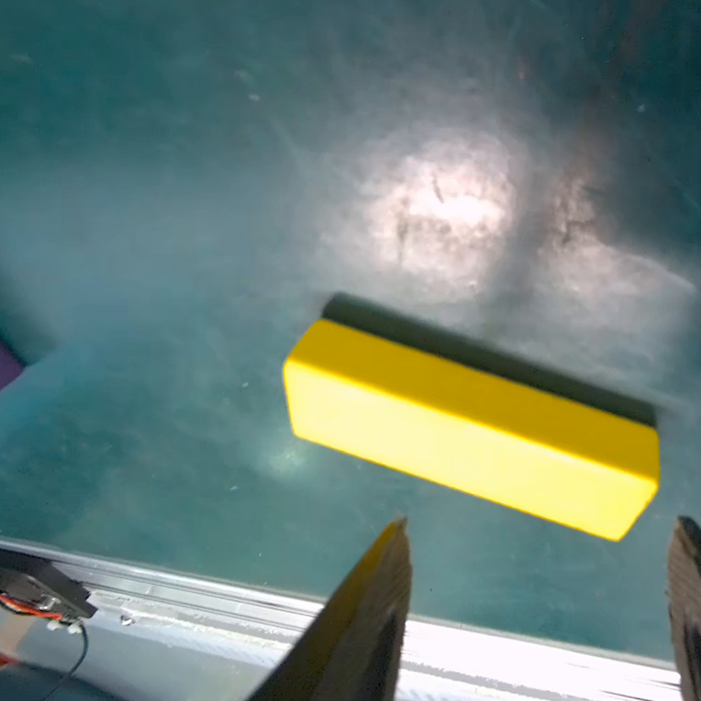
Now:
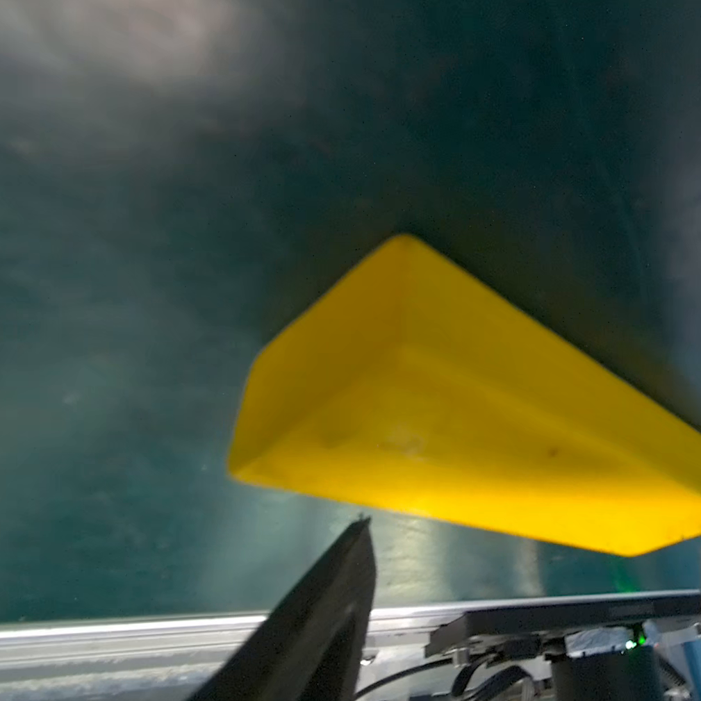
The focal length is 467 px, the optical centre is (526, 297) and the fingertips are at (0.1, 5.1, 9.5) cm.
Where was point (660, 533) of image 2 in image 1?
[622, 513]
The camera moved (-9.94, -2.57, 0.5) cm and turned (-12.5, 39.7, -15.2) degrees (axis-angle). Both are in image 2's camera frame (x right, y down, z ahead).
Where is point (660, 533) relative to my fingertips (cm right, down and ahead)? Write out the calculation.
Match in image 1: (622, 513)
Lens distortion: small
Without the rotation = (622, 513) rotated by (12.5, -39.7, 15.2) degrees = (231, 390)
Shift in x = 231 - 660 = -429 px
Pixels from centre = 231 - 526 = -295 px
Depth = (focal length * move right - pixels from centre * move ahead) / shift = (467 * (-9.94) - (-295) * 0.5) / (-429) = (-4641.98 - (-147.5)) / (-429) = -4494.48 / (-429) = 10.5 cm
Right of the camera ~ 3.0 cm
Down from the camera ~ 4.9 cm
From the fingertips = (right, down, depth) - fingertips = (3.0, 4.9, 10.5) - (0.1, 5.1, 9.5) = (2.9, -0.2, 1.0) cm
Between the fingers? maybe
